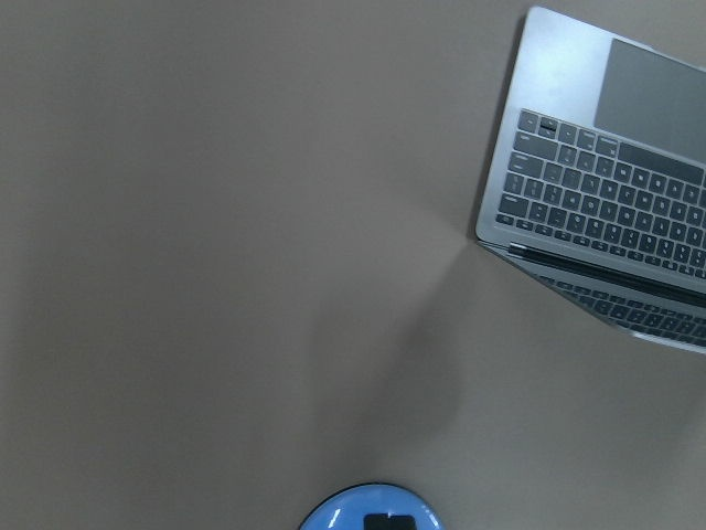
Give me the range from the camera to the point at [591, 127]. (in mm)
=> approximately 461 millimetres
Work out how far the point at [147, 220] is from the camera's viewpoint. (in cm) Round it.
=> approximately 40 centimetres
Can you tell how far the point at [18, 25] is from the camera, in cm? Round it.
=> approximately 38 centimetres
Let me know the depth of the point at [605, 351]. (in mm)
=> approximately 477 millimetres
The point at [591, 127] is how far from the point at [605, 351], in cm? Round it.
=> approximately 21 centimetres
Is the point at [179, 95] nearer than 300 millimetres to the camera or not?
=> no
